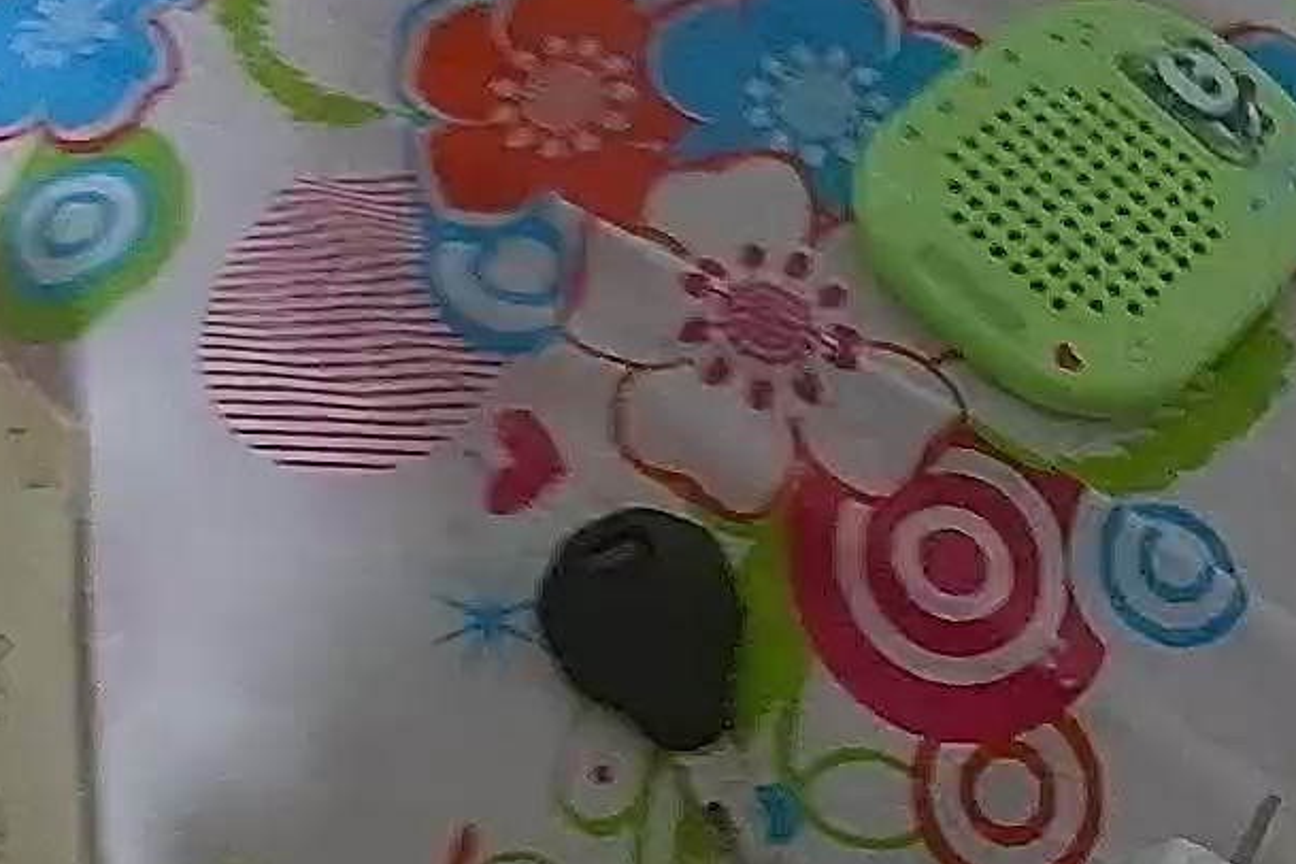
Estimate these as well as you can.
Prompt: When pixel columns are numbered from the right, which object has the smaller column index, the black key fob or the lime-green perforated speaker?
Response: the lime-green perforated speaker

Prompt: Would it be wrong to deny that the black key fob is to the right of the lime-green perforated speaker, from the camera's perspective?
Response: no

Prompt: If your backpack had only a little room left, which would be harder to squeeze in: the black key fob or the lime-green perforated speaker?
Response: the lime-green perforated speaker

Prompt: Someone mistakenly called the smaller of these two the bigger one. Which did they call bigger, the lime-green perforated speaker or the black key fob?
Response: the black key fob

